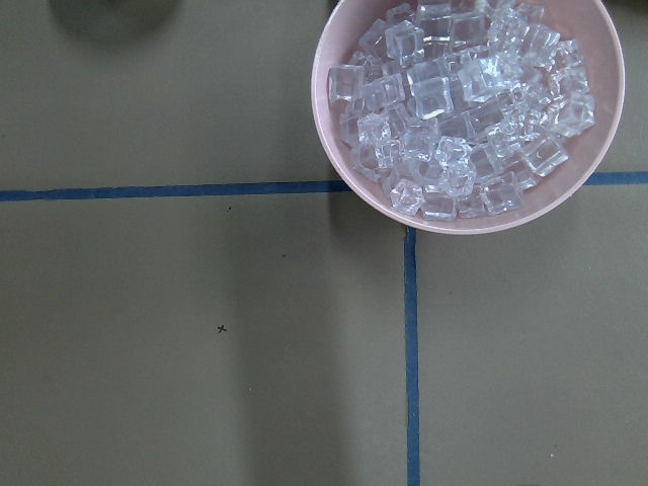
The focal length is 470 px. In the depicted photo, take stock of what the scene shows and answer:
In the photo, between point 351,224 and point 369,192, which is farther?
point 351,224

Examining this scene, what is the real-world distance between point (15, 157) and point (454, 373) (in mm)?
452

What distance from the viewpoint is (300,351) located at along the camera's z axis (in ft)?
1.357

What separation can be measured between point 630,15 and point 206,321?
45.3 centimetres

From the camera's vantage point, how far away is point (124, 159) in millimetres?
436

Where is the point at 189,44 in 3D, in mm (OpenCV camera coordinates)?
(-125, -183, 433)

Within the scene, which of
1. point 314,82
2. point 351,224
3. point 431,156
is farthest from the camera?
point 351,224

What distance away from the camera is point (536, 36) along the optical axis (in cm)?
33.5

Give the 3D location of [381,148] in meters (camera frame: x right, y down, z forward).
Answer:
(0.042, -0.070, 0.352)

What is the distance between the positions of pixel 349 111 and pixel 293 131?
0.082 m

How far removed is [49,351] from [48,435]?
7.8cm

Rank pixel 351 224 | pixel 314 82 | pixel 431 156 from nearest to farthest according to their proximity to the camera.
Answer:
pixel 314 82, pixel 431 156, pixel 351 224

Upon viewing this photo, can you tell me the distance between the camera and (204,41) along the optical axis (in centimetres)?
43.2

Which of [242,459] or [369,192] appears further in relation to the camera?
[242,459]

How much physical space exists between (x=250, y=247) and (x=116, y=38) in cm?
23.6

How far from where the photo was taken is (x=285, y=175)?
0.420 metres

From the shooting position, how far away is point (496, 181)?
1.131 feet

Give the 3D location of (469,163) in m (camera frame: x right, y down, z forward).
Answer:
(0.105, -0.057, 0.342)

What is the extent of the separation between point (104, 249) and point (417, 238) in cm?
28.7

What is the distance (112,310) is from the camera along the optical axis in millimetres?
432

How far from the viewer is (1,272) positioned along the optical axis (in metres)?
0.444

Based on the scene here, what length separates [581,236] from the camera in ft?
1.290

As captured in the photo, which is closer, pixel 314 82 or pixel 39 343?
pixel 314 82
